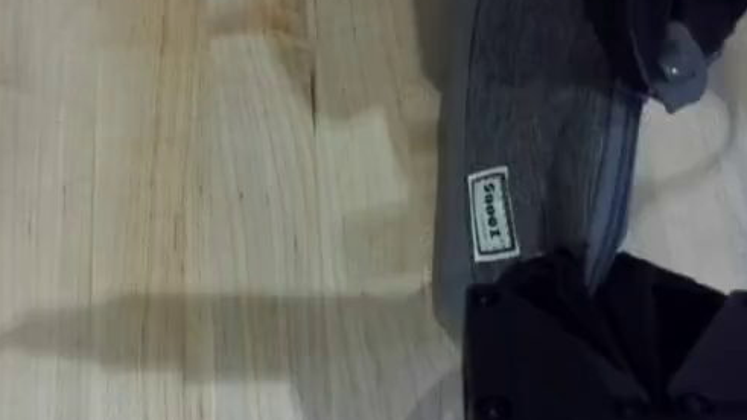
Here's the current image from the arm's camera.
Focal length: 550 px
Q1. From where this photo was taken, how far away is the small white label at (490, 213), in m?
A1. 0.229

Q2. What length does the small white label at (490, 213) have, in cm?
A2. 3.9

